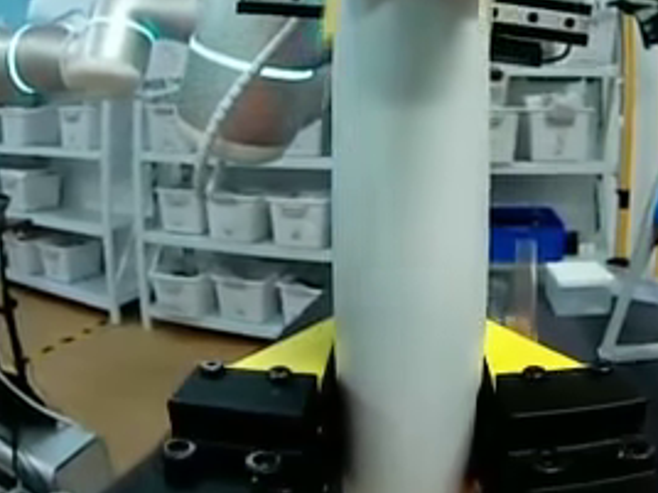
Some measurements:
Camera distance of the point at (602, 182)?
235.7 centimetres

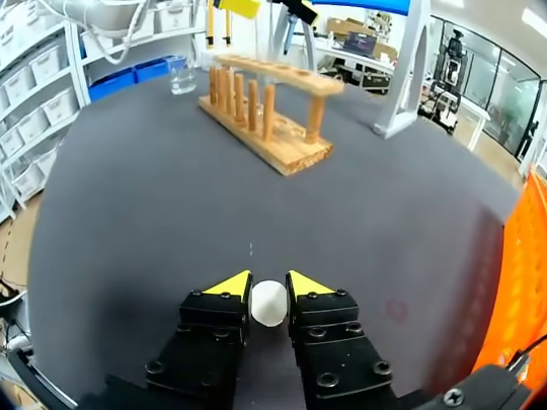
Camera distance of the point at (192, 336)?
6.4 centimetres

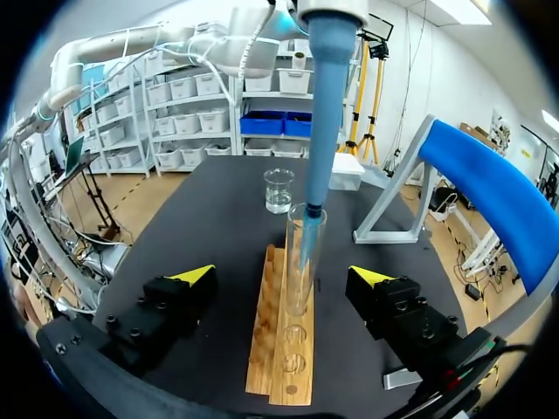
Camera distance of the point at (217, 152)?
185.7 centimetres

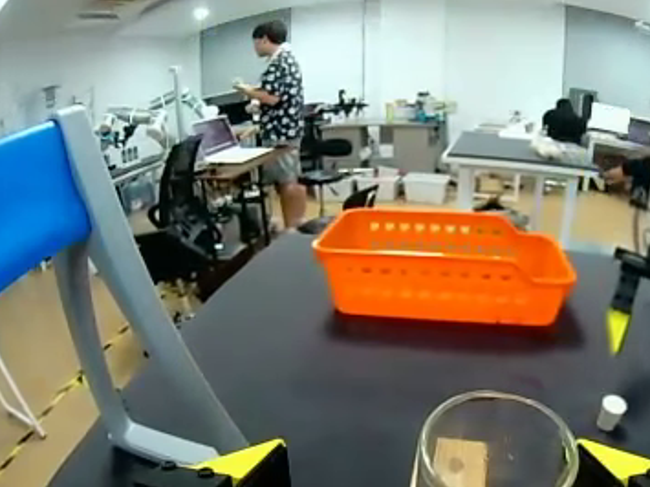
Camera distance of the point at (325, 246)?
45.8 centimetres

